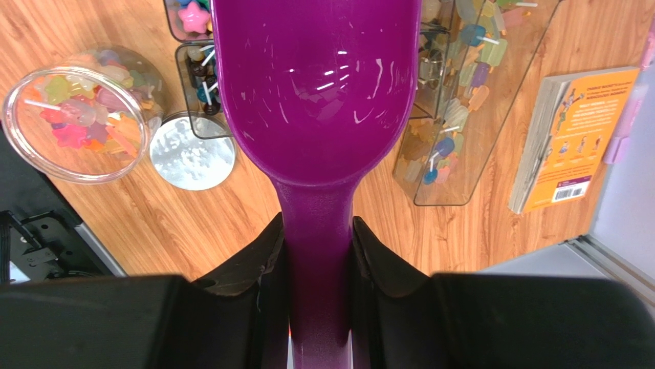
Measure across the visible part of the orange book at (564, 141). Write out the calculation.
Real size ≈ 19.8 cm
Edges: (538, 208), (592, 71)
Size in pixels = √((592 - 538)² + (208 - 71)²) = 147 px
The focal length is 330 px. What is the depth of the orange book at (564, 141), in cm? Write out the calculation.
Distance from the camera = focal length · real size / size in pixels = 330 · 19.8 / 147 = 44.4 cm
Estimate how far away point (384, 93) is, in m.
0.093
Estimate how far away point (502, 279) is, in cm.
3.5
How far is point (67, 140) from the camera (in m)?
0.249
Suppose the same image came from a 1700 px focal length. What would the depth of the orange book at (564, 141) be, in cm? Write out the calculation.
Distance from the camera = focal length · real size / size in pixels = 1700 · 19.8 / 147 = 229.0 cm
